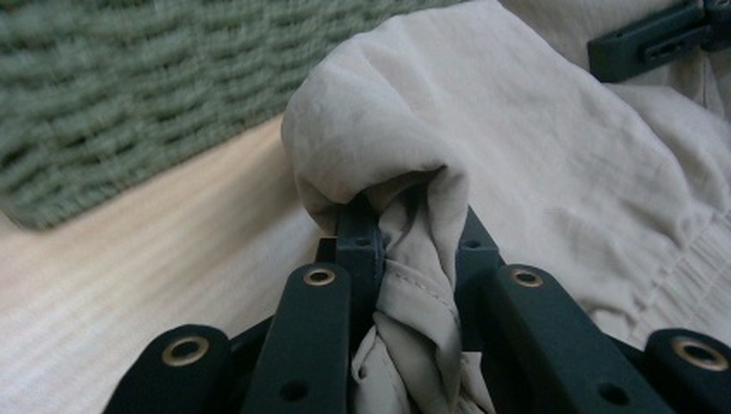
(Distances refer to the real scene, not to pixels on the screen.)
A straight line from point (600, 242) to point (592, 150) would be 1.9 inches long.
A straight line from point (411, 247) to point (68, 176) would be 4.6 inches long.
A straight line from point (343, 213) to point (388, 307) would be 1.0 inches long.
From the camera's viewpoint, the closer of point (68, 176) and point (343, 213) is point (343, 213).
